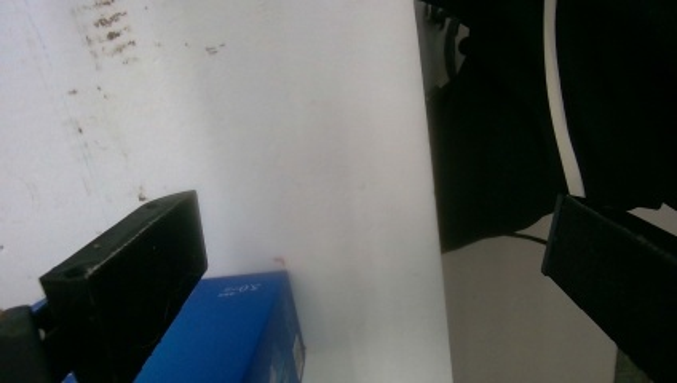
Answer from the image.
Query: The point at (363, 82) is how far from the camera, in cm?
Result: 27.8 cm
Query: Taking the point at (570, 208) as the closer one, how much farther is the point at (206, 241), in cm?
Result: 23.5 cm
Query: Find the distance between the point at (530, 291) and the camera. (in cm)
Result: 98.8 cm
